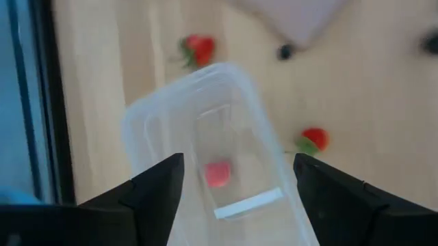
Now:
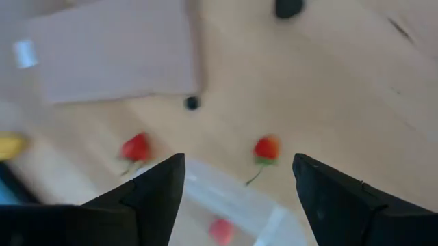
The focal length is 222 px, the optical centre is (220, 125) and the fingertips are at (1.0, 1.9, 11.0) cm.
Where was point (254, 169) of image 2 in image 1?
[293, 146]
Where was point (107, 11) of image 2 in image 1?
out of view
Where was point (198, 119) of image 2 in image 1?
[277, 69]
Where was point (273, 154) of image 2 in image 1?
[320, 146]
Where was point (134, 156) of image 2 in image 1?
[195, 53]
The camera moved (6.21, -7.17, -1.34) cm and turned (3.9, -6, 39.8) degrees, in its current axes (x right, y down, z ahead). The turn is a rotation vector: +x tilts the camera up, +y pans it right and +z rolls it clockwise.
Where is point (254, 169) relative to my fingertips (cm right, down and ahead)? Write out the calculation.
Same point in image 1: (293, 146)
Lens distortion: small
With the camera's turn undone = (293, 146) rotated by (-3.9, 6, -39.8) degrees = (320, 99)
Shift in y = 99 − 169 = -70 px
Pixels from centre = 99 − 125 = -26 px
Depth = (focal length × move down − pixels from centre × move ahead) / shift = (222 × (-7.17) − (-26) × (-1.34)) / (-70) = (-1591.74 − 34.84) / (-70) = -1626.58 / (-70) = 23.2 cm
Right of the camera = (x − centre x) × depth / focal length = (254 − 220) × 23.2 / 222 = 3.6 cm
Down from the camera = (y − centre y) × depth / focal length = (169 − 125) × 23.2 / 222 = 4.6 cm
From the fingertips = (right, down, depth) − fingertips = (3.6, 4.6, 23.2) − (1.0, 1.9, 11.0) = (2.6, 2.7, 12.2) cm
Is that point where the fingertips would close? no
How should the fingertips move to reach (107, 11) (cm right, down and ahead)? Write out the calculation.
Same point in image 1: out of view, so can't triangulate
Depth by eye ≈ 25.5 cm
Right of the camera ≈ -13.2 cm
Down from the camera ≈ -13.2 cm
From the fingertips = (right, down, depth) − fingertips = (-13.2, -13.2, 25.5) − (1.0, 1.9, 11.0) = (-14.2, -15.1, 14.5) cm
Is that point where the fingertips would close? no
